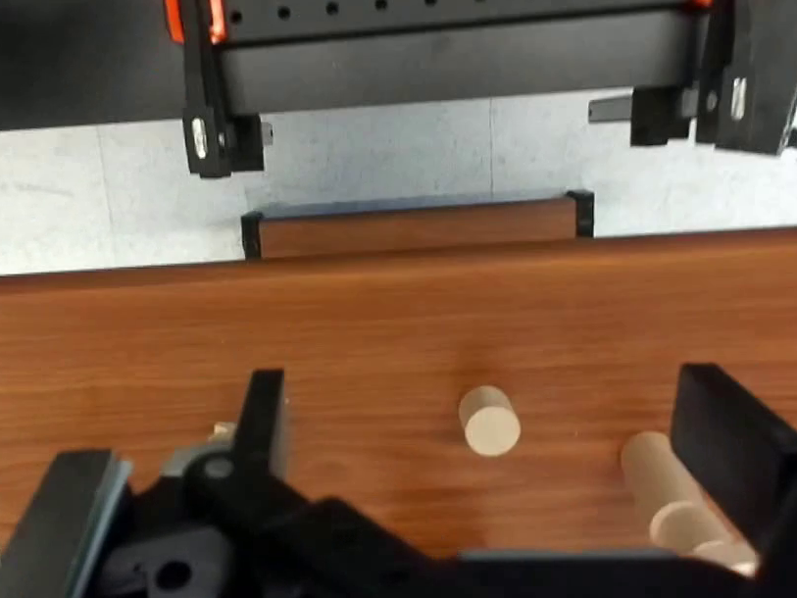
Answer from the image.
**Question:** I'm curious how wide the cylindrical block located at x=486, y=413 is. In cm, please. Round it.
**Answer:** 3 cm

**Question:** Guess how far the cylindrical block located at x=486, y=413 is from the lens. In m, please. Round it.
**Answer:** 0.38 m

